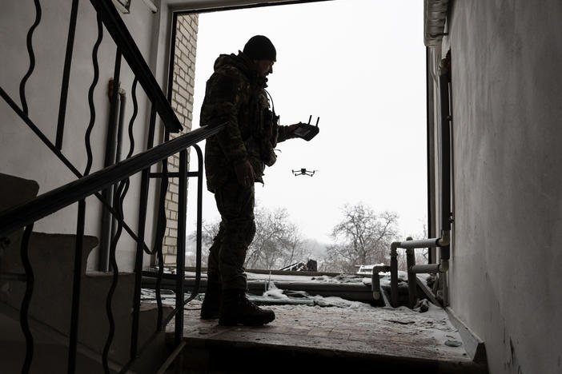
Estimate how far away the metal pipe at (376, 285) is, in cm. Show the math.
Edge pixels: (374, 266), (377, 300)
Physical size ≈ 24.9 cm
Size in pixels = √((377 - 374)² + (300 - 266)²) = 34 px
Focal length ≈ 470 px
Distance from the camera = focal length × physical size / size in pixels = 470 × 24.9 / 34 = 344.2 cm
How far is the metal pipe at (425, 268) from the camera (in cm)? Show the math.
Edge pixels: (411, 270), (439, 268)
Physical size ≈ 17.7 cm
Size in pixels = √((439 - 411)² + (270 - 268)²) = 28 px
Distance from the camera = focal length × physical size / size in pixels = 470 × 17.7 / 28 = 297.1 cm
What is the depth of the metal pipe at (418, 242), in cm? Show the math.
Edge pixels: (399, 243), (439, 243)
Physical size ≈ 25.1 cm
Size in pixels = 439 - 399 = 40 px
Distance from the camera = focal length × physical size / size in pixels = 470 × 25.1 / 40 = 294.9 cm
